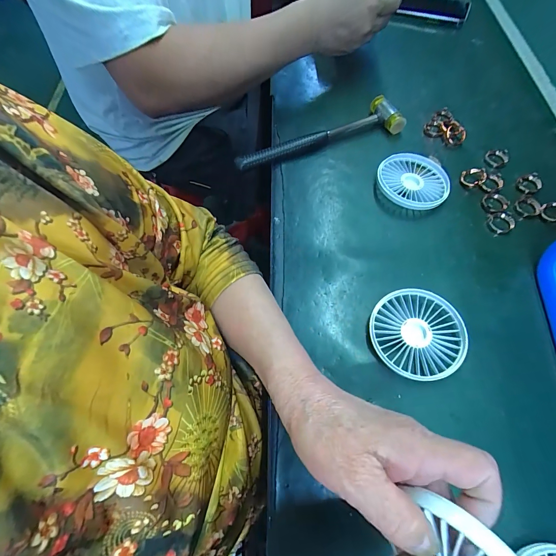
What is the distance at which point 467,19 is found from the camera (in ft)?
1.86

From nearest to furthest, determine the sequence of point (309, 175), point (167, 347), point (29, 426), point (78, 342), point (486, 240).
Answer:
point (29, 426)
point (78, 342)
point (167, 347)
point (486, 240)
point (309, 175)

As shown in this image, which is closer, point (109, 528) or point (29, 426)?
point (29, 426)

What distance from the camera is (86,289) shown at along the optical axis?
0.493 feet

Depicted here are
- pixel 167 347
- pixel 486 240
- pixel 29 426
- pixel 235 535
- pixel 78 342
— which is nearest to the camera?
pixel 29 426

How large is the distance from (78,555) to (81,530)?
17 millimetres

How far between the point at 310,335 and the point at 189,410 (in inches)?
6.02

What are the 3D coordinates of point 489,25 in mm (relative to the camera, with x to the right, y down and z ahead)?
(393, -470, 555)

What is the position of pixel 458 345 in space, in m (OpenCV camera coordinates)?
(0.174, 0.065, 0.289)

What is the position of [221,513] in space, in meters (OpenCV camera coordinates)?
(-0.051, 0.210, 0.266)

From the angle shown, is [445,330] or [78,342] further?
[445,330]

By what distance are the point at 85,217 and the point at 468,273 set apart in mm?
359

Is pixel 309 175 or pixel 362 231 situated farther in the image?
pixel 309 175

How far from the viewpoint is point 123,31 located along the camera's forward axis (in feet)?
1.09

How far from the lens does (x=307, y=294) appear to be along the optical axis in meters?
0.33

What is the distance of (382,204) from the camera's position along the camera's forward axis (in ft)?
1.27

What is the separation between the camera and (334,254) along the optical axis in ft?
1.15

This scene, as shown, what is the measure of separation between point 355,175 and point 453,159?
14.2 centimetres

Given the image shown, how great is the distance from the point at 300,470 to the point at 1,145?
0.984 ft

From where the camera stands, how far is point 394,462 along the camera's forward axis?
0.16m

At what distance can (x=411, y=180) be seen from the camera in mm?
383

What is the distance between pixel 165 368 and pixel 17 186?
0.12m

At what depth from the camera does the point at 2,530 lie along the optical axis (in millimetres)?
116
